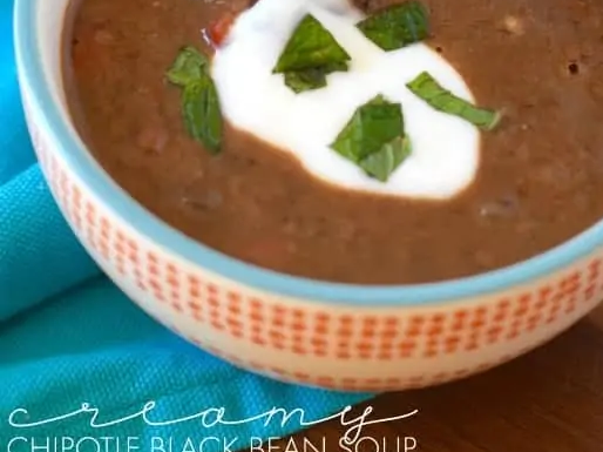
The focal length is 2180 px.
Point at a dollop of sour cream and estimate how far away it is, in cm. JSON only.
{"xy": [341, 96], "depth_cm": 42.3}
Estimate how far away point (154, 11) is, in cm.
44.1
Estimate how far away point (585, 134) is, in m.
0.425
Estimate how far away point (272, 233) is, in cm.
40.4
